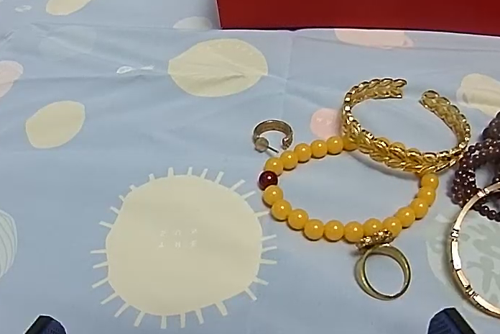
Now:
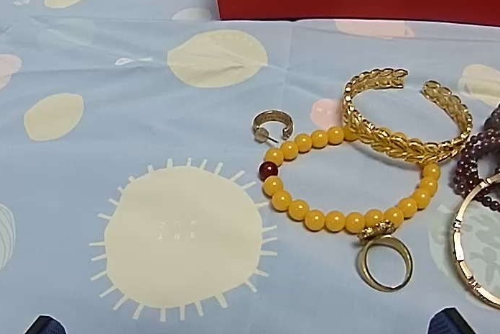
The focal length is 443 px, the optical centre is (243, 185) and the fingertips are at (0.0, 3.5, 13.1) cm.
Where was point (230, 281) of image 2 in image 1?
[230, 289]
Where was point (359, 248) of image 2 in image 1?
[358, 257]
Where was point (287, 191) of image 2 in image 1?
[287, 200]
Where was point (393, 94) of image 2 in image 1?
[392, 104]
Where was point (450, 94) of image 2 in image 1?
[449, 104]
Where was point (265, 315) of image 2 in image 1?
[264, 323]
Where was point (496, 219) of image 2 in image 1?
[493, 229]
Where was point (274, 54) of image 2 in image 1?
[274, 63]
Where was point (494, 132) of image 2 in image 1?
[492, 142]
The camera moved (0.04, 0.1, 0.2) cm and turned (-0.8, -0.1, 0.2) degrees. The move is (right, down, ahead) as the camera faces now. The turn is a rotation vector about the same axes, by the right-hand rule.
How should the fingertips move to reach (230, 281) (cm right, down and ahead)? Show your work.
Same point in image 1: (230, 289)
Lens distortion: small
Corrected for the turn = (230, 289) rotated by (0.8, 0.1, -0.2) degrees = (231, 283)
Shift in y = 283 - 281 = 2 px, too small to triangulate
Depth ~ 14.9 cm
Right of the camera = (x - centre x) * depth / focal length = (230 - 243) * 14.9 / 443 = -0.4 cm
Down from the camera = (y - centre y) * depth / focal length = (281 - 185) * 14.9 / 443 = 3.2 cm
From the fingertips = (right, down, depth) - fingertips = (-0.4, 3.2, 14.9) - (0.0, 3.5, 13.1) = (-0.4, -0.3, 1.8) cm
Would the fingertips close on that exact spot? no
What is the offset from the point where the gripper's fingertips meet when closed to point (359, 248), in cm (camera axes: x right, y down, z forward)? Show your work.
Same point in image 1: (358, 257)
Lens distortion: small
Corrected for the turn = (358, 257) rotated by (0.8, 0.1, -0.2) degrees = (359, 250)
Shift in y = 250 - 248 = 2 px, too small to triangulate
Depth ~ 15.2 cm
Right of the camera = (x - centre x) * depth / focal length = (359 - 243) * 15.2 / 443 = 4.0 cm
Down from the camera = (y - centre y) * depth / focal length = (248 - 185) * 15.2 / 443 = 2.2 cm
From the fingertips = (right, down, depth) - fingertips = (4.0, 2.2, 15.2) - (0.0, 3.5, 13.1) = (4.0, -1.3, 2.1) cm
Would the fingertips close on that exact spot? no
